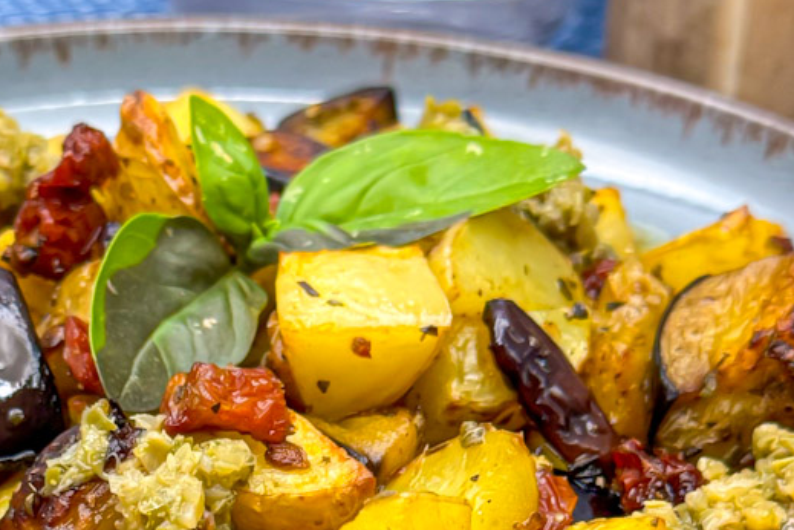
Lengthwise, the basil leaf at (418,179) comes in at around 2.2 in.
